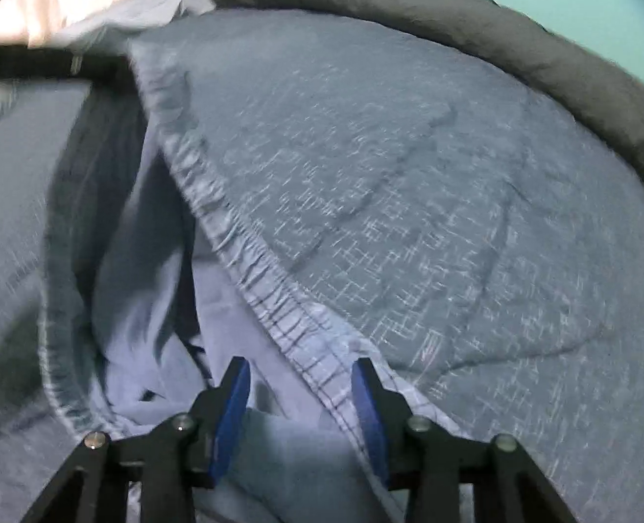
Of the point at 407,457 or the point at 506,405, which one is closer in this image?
the point at 407,457

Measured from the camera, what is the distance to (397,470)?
2.32 inches

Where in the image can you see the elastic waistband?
[243,247]

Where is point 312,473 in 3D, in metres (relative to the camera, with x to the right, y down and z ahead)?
(-0.003, 0.091, 0.107)

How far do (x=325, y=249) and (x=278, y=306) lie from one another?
0.069 metres

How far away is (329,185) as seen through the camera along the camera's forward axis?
0.768 ft

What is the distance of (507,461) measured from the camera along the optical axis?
53 millimetres

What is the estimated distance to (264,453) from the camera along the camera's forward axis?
10.8 cm

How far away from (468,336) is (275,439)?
0.430 feet

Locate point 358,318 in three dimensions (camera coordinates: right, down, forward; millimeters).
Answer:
(22, 34, 178)

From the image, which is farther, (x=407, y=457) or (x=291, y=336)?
(x=291, y=336)

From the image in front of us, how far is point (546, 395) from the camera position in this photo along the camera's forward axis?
0.149 m

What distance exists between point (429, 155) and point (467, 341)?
0.604 feet

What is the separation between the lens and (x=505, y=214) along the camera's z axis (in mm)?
236

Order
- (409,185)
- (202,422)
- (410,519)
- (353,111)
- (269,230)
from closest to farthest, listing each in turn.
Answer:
(410,519), (202,422), (269,230), (409,185), (353,111)

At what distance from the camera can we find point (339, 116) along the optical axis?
0.298 meters

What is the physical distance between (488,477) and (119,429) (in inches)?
6.94

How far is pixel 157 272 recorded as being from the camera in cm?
15.9
